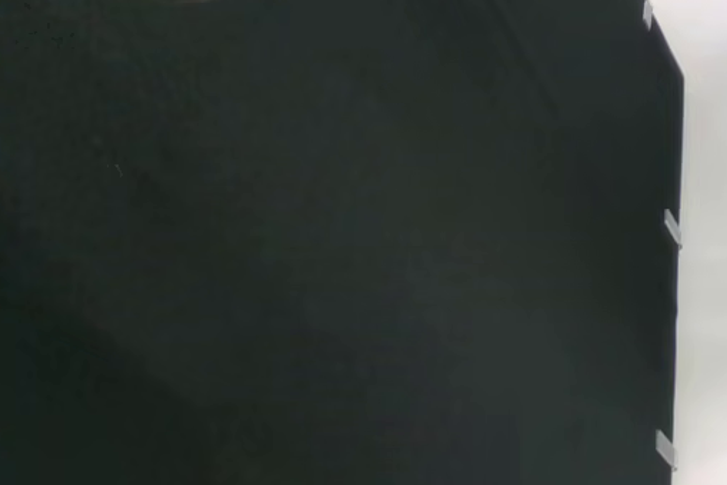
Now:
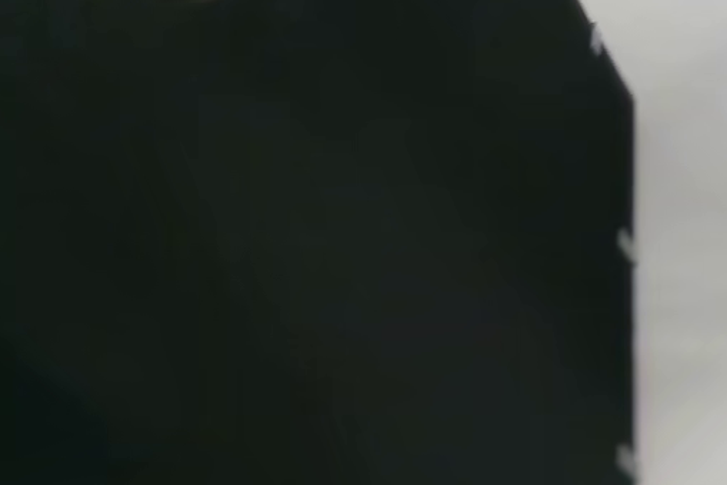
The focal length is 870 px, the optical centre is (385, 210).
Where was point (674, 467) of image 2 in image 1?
[714, 455]
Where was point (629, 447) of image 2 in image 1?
[667, 433]
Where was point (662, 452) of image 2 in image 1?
[701, 440]
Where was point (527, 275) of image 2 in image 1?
[573, 252]
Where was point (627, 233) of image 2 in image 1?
[673, 215]
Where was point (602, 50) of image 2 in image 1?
[652, 24]
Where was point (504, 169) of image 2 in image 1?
[553, 142]
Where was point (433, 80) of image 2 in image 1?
[485, 46]
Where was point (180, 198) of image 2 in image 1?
[230, 155]
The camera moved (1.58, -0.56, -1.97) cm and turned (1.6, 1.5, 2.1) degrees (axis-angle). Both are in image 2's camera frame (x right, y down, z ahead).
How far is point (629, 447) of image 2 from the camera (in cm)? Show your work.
Match in image 1: (667, 433)
Lens distortion: small
Corrected for the turn = (667, 433) rotated by (-1.6, -1.5, -2.1) degrees = (652, 447)
Disparity in x = 652 − 629 = 23 px
Pixels from centre = 652 − 385 = 267 px
Depth = (focal length × move right − pixels from centre × move ahead) ÷ disparity = (870 × 1.58 − 267 × (-1.97)) ÷ 23 = (1374.6 − (-525.99)) ÷ 23 = 1900.59 ÷ 23 = 82.6 cm
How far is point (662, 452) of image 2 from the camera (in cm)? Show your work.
Match in image 1: (701, 440)
Lens distortion: small
Corrected for the turn = (701, 440) rotated by (-1.6, -1.5, -2.1) degrees = (686, 453)
Disparity in x = 686 − 662 = 24 px
Pixels from centre = 686 − 385 = 301 px
Depth = (focal length × move right − pixels from centre × move ahead) ÷ disparity = (870 × 1.58 − 301 × (-1.97)) ÷ 24 = (1374.6 − (-592.97)) ÷ 24 = 1967.57 ÷ 24 = 82.0 cm
